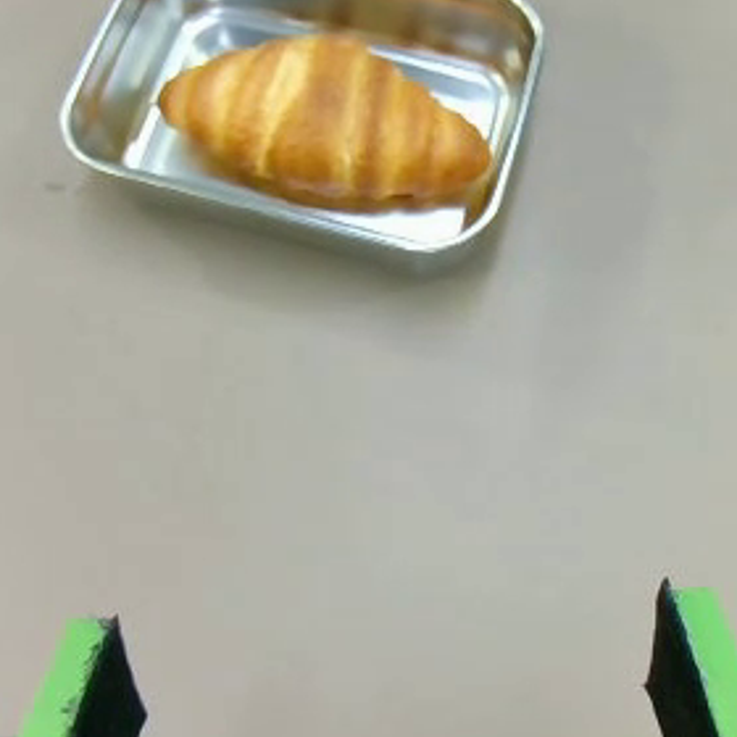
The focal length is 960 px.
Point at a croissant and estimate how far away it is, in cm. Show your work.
Pixel: (314, 122)
Edges: (172, 122), (467, 122)
Size in pixels = 467 − 172 = 295 px
Actual size ≈ 12.9 cm
Depth = focal length × actual size / size in pixels = 960 × 12.9 / 295 = 42.0 cm
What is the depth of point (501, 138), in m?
0.415
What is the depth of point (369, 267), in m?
0.412
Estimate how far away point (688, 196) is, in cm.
41.6
